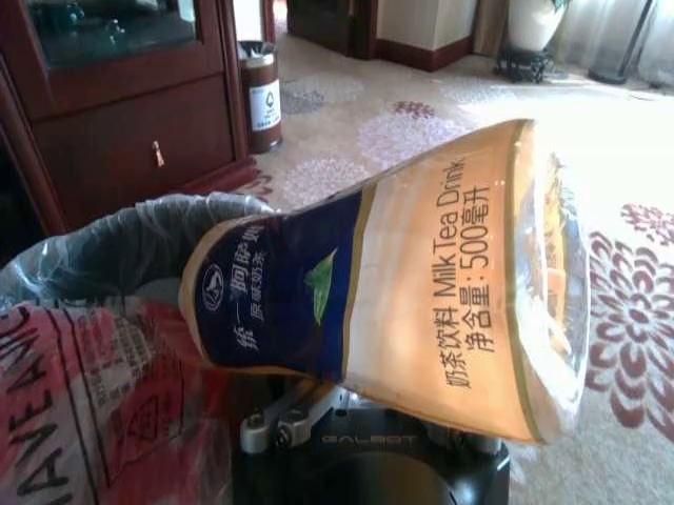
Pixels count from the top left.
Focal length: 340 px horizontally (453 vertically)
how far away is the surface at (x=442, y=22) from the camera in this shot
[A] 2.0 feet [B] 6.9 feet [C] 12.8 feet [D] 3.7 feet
[B] 6.9 feet
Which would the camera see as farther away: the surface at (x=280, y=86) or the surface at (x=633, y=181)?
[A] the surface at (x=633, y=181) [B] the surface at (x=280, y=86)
[B] the surface at (x=280, y=86)
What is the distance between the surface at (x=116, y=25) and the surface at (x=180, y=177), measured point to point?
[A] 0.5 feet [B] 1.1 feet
[B] 1.1 feet
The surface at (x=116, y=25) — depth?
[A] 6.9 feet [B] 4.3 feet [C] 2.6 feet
[C] 2.6 feet
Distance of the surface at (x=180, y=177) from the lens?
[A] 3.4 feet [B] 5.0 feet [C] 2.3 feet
[A] 3.4 feet
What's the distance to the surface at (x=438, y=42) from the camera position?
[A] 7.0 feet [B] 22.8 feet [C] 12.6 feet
[A] 7.0 feet
